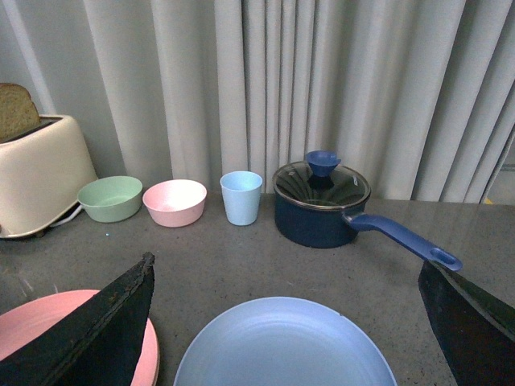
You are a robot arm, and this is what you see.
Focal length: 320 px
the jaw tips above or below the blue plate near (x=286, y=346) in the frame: above
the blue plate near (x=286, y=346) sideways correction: right by 1.0 inches
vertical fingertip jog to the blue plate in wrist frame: down by 10.7 inches
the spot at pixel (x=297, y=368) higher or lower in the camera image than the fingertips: lower
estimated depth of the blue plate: 14.8 inches
